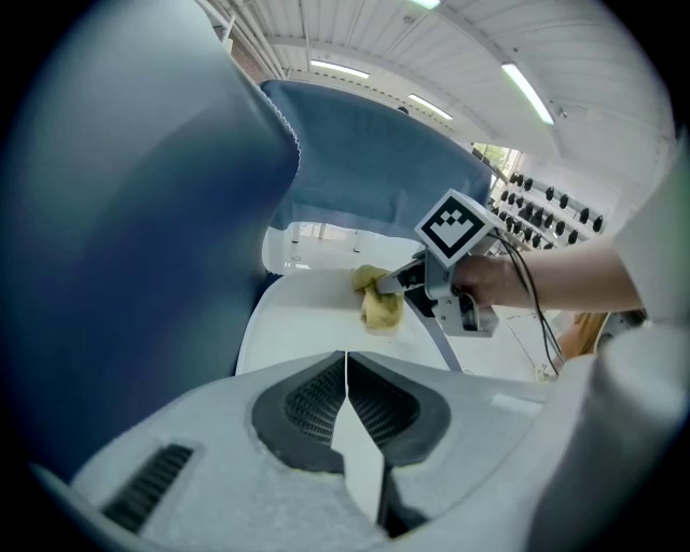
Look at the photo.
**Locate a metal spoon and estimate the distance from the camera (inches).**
I can't find the metal spoon in this picture.

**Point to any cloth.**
(x=377, y=301)

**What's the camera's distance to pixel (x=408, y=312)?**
Pixel (x=408, y=312) sits about 12.1 in away.

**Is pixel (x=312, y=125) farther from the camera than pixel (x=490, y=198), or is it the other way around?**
Probably pixel (x=490, y=198).

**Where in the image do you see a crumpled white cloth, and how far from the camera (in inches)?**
I don't see a crumpled white cloth.

